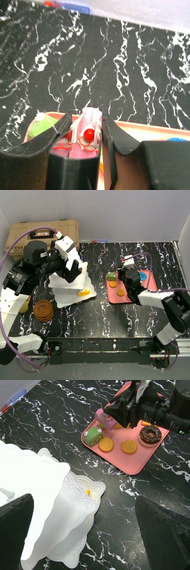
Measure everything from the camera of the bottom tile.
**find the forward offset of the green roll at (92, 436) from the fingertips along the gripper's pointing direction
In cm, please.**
About 34.4 centimetres

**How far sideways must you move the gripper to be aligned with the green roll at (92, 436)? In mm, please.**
22 millimetres right

